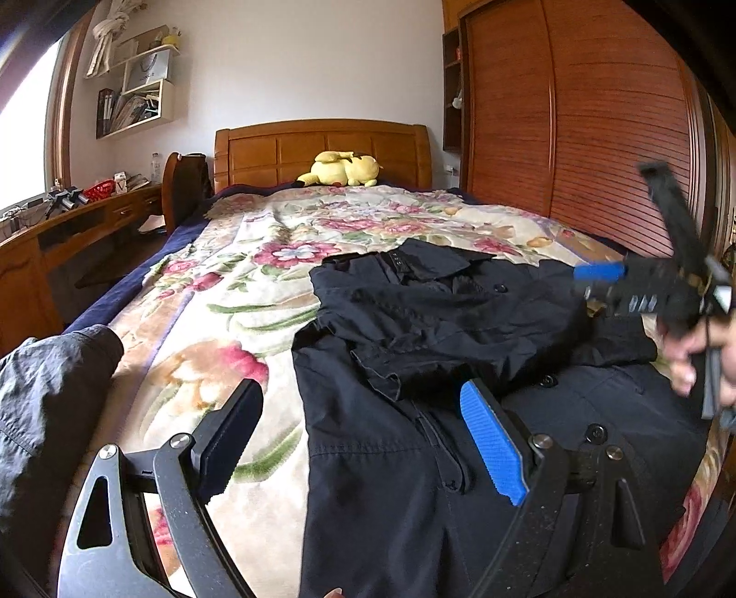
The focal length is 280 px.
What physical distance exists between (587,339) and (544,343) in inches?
4.38

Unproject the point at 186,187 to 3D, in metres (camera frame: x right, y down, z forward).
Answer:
(-0.769, -0.537, 1.002)

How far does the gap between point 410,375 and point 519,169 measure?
134.9 cm

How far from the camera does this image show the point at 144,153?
4.219 feet

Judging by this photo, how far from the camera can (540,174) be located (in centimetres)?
96.0

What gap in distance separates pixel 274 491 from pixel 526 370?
243mm

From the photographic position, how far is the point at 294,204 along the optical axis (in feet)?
4.009

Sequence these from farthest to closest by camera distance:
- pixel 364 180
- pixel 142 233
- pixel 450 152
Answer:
pixel 450 152 → pixel 364 180 → pixel 142 233

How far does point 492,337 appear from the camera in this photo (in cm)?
27.6

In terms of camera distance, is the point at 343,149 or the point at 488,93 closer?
the point at 488,93

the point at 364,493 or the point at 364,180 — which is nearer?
the point at 364,493

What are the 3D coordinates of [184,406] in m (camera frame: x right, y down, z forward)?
(-0.175, 0.097, 0.232)

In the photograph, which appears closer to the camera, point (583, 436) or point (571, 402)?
point (583, 436)

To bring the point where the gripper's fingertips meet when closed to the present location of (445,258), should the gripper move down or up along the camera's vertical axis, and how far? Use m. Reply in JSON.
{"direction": "up", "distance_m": 0.129}

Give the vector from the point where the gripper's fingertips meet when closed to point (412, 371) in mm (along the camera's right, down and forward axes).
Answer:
(39, 12, 74)

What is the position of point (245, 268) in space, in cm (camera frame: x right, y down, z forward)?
(-23.4, -8.4, 54.6)

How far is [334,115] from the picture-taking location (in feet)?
5.061

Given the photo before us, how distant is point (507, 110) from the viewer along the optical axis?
1.026 metres

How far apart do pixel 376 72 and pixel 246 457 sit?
7.043 feet

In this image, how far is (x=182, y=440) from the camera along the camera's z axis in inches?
2.65

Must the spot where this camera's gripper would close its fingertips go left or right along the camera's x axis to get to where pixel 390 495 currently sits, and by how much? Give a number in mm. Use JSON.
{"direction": "right", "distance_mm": 21}

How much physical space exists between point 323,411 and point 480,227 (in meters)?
0.878

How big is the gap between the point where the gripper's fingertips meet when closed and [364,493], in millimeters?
96

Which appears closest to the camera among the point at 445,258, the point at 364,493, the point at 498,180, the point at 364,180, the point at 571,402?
the point at 364,493

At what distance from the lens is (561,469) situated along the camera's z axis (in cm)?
5.4

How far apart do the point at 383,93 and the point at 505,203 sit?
1.132 metres

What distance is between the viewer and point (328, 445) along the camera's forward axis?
0.642 feet
